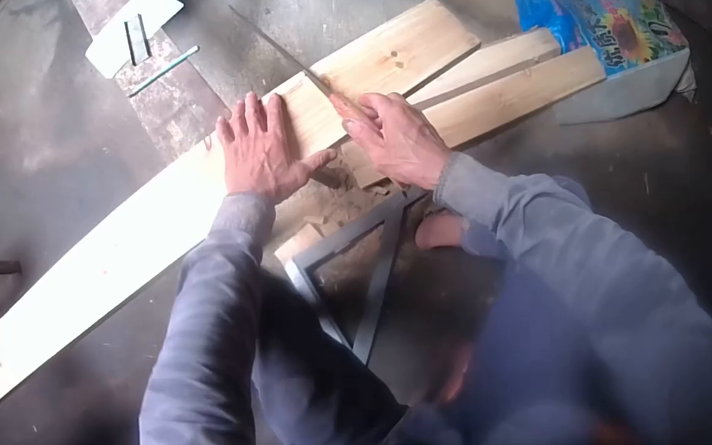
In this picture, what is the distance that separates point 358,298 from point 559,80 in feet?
2.896

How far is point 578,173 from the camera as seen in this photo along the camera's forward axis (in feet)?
3.163

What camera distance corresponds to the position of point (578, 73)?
0.991 m

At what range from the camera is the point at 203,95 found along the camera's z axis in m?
0.551

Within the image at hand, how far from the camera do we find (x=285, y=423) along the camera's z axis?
0.430 metres

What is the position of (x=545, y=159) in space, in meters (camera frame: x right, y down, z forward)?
(0.547, -0.171, 0.978)

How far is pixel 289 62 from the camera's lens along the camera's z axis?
1.073 m

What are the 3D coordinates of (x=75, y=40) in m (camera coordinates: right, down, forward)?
(-1.276, -0.841, 1.237)

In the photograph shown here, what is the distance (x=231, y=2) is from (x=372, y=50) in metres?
0.901

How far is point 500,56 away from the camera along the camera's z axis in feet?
3.252

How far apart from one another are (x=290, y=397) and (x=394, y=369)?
51.1 centimetres

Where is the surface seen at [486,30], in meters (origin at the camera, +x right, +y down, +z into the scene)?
(0.425, -0.587, 1.025)

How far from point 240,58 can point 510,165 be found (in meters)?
0.881

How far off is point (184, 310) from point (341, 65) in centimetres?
40.6

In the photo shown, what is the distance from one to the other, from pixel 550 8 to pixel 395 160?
1.129 meters

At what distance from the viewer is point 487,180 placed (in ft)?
1.125

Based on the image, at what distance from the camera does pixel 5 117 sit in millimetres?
1166

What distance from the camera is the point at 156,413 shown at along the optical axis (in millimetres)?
228
